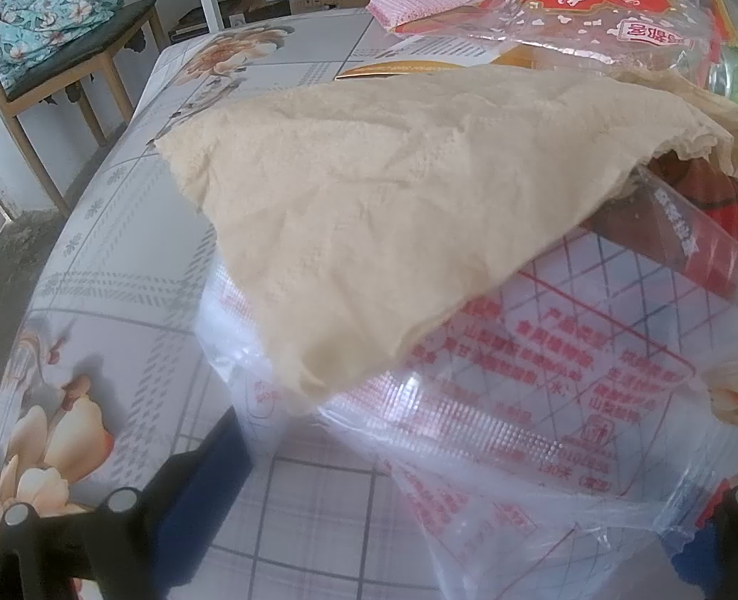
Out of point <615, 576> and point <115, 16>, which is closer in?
point <615, 576>
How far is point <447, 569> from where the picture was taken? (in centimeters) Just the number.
9
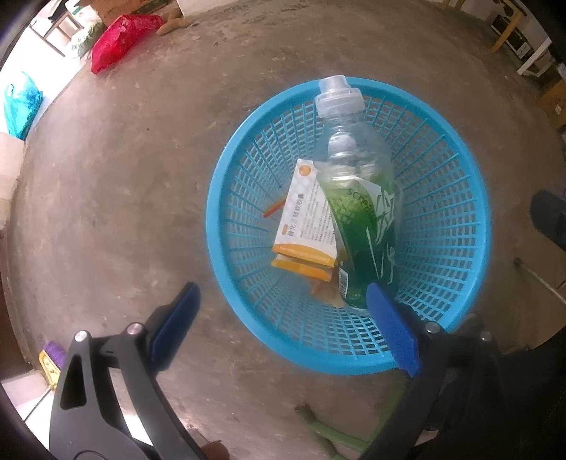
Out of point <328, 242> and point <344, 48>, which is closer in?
point <328, 242>
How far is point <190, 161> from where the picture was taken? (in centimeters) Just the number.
40
